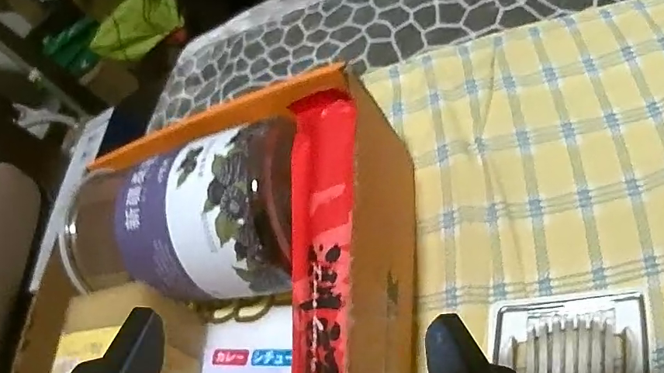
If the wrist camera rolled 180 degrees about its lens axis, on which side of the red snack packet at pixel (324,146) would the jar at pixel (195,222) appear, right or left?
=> Right.
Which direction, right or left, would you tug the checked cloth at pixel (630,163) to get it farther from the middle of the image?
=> Right.
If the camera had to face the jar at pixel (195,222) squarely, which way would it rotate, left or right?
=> Left.
